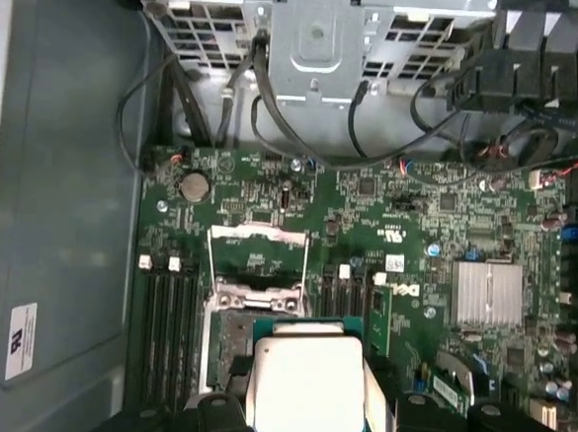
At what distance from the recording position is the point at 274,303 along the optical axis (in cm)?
27.1

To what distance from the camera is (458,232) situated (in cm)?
27.8

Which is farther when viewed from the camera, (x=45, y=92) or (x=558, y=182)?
(x=558, y=182)

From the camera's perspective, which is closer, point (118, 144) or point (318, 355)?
point (318, 355)

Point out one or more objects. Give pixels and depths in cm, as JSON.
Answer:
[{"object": "finned silver heatsink", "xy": [487, 293], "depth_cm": 26.5}, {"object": "cpu cover", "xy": [258, 261], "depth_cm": 27.9}]

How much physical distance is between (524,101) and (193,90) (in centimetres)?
22.7

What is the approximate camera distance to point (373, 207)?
0.919ft

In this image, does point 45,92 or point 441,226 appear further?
point 441,226

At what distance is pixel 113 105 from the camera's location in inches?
9.42

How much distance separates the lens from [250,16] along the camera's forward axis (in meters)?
0.223

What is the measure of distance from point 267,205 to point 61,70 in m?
0.147

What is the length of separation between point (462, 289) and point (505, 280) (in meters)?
0.031

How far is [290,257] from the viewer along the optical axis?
278mm

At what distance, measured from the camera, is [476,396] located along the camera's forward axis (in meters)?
0.202

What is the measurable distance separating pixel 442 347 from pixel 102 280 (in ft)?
0.755

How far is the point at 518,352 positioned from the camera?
271mm

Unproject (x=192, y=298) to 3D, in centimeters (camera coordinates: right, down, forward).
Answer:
(-6.8, 5.8, 27.3)

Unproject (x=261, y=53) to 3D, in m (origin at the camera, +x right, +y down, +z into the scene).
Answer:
(-0.016, -0.093, 0.224)
